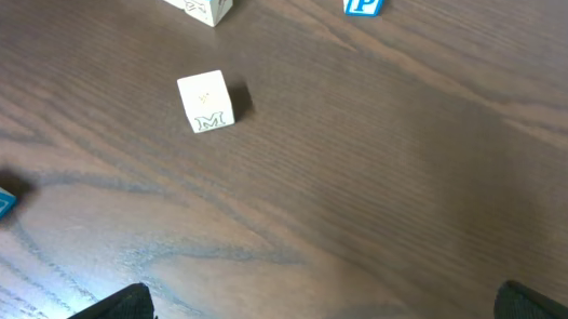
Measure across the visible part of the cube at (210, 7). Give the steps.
True span ≈ 3.7 cm
Edge pixels: (184, 7), (230, 7)
Span in pixels = 230 − 184 = 46 px
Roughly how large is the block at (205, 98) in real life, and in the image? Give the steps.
True span ≈ 3.8 cm
Edge pixels: (199, 75), (213, 128)
Span in pixels = √((213 − 199)² + (128 − 75)²) = 55 px
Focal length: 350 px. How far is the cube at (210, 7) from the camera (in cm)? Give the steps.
Depth = focal length × true span / span in pixels = 350 × 3.7 / 46 = 28.2 cm
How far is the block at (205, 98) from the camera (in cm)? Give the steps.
Depth = focal length × true span / span in pixels = 350 × 3.8 / 55 = 24.2 cm
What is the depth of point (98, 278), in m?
0.223
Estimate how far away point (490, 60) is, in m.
0.321
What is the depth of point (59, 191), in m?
0.234
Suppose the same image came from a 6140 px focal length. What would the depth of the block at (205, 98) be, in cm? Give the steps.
Depth = focal length × true span / span in pixels = 6140 × 3.8 / 55 = 424.2 cm
